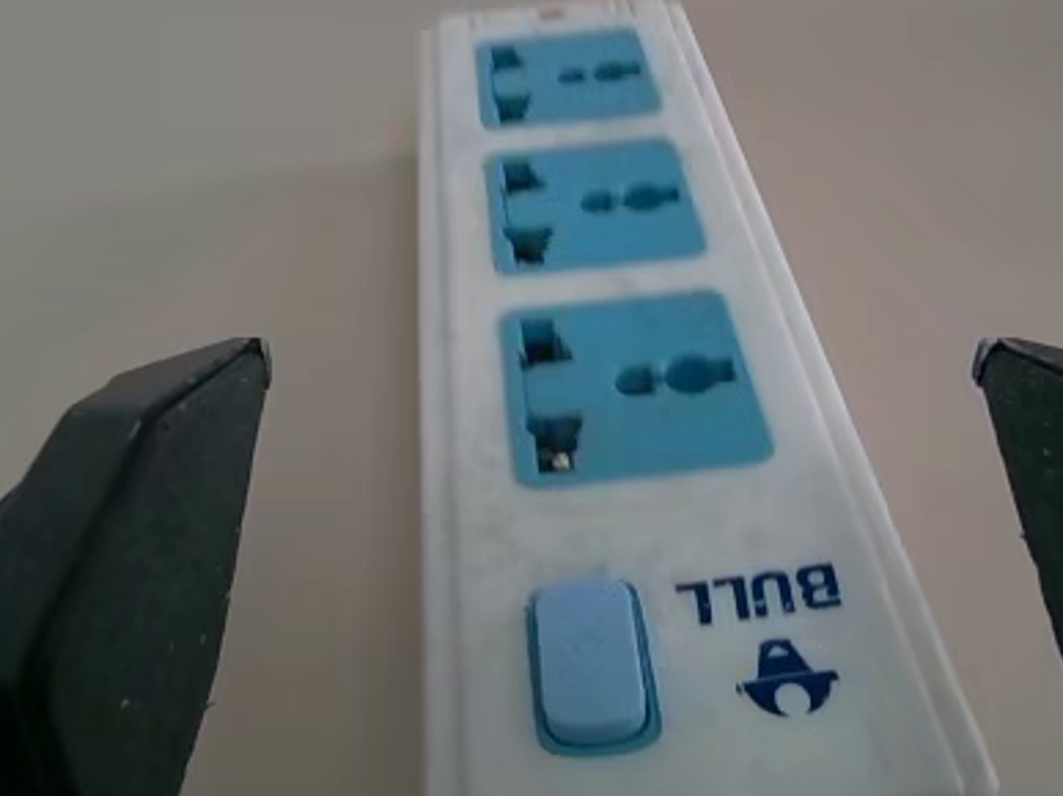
Q1. Hit the white charger from its right side, as seen in the image: would it move toward the picture's middle?
A1. yes

Q2. Which way, right or left, is the correct direction to pan the camera to centre the white charger?
A2. right

